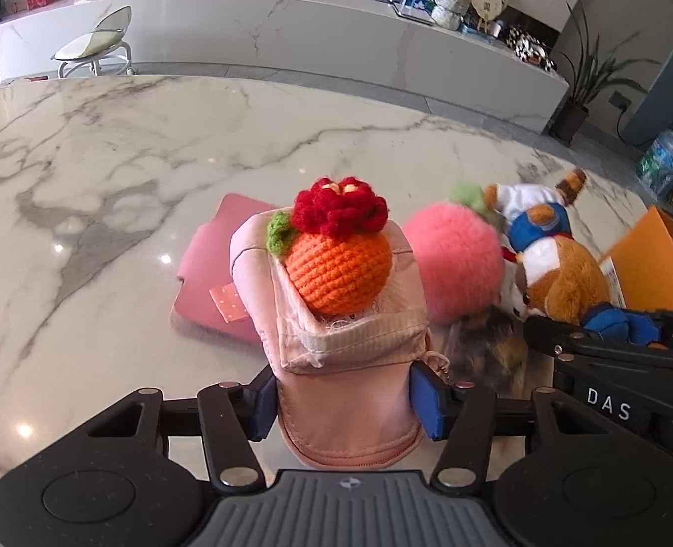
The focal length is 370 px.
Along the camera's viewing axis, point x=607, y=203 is 44 centimeters out.
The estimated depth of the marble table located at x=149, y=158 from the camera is 29 centimeters.
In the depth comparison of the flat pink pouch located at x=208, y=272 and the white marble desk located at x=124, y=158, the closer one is the flat pink pouch.
